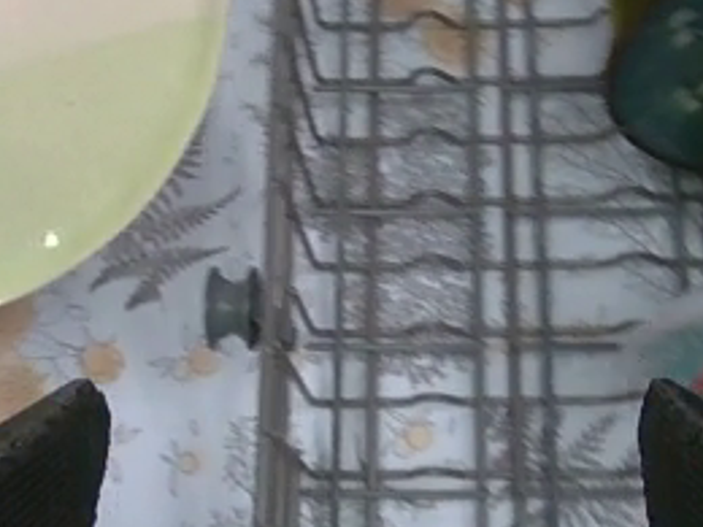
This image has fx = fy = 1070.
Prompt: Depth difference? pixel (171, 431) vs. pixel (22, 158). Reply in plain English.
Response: 14.8 cm more distance.

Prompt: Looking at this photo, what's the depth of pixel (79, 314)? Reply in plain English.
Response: It's 45.7 cm away.

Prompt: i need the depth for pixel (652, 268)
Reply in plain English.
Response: Roughly 43.8 cm from the viewpoint.

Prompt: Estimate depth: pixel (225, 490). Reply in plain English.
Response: Estimated at 42.7 cm.

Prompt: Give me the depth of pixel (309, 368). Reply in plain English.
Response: About 44.0 cm from the camera.

